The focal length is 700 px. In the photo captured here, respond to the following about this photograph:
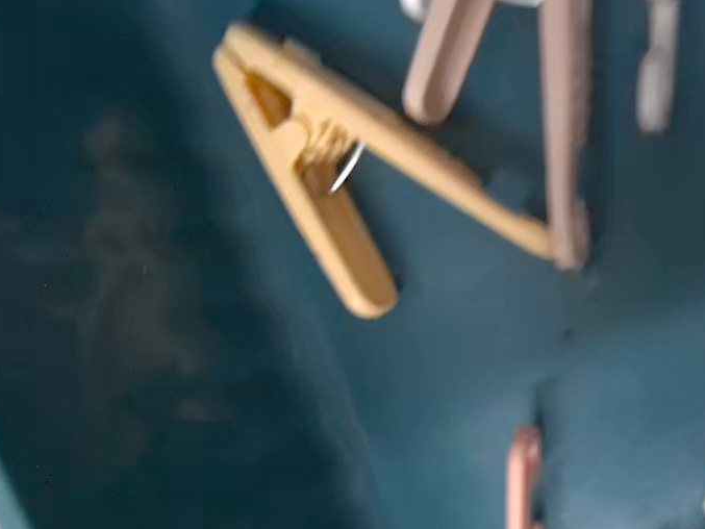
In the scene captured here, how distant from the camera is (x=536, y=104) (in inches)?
5.34

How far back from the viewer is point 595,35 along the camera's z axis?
128mm

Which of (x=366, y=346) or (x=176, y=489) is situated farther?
(x=366, y=346)

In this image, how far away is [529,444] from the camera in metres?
0.138

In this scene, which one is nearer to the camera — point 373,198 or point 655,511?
point 655,511

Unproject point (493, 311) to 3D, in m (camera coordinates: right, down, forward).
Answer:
(0.029, 0.009, 0.143)

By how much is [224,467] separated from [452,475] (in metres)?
0.045

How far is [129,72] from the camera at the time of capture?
0.166 metres

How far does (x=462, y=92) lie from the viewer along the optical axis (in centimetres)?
14.4

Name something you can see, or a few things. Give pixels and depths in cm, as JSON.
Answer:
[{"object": "dark blue bin", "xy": [23, 416], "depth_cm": 12.5}]

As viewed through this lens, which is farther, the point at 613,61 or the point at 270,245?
the point at 270,245

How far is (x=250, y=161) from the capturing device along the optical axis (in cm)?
17.0

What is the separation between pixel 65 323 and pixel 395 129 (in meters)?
0.065

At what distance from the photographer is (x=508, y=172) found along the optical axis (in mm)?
139

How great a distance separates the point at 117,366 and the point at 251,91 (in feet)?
0.183

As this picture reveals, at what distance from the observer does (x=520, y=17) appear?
136 millimetres

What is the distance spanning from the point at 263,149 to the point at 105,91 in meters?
0.030

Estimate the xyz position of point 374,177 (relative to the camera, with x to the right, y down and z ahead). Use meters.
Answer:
(0.006, -0.017, 0.155)
